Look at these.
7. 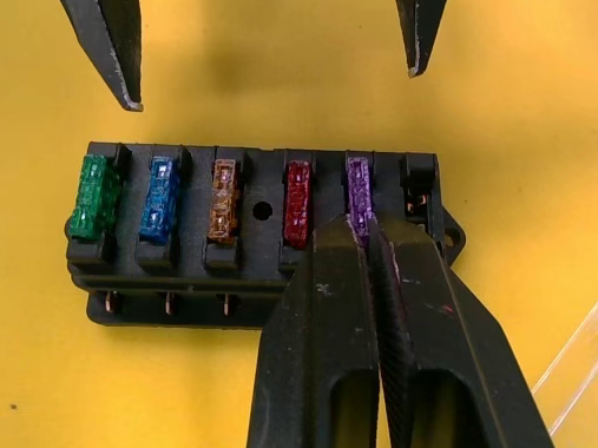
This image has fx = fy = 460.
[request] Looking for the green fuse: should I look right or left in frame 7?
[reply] left
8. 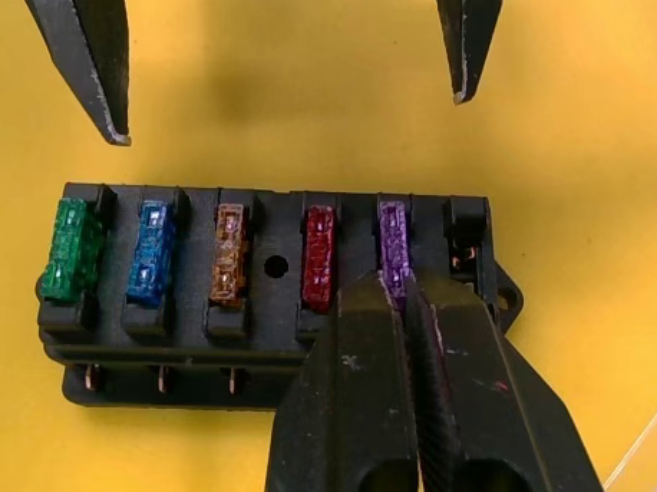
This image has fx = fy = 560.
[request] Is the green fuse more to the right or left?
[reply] left
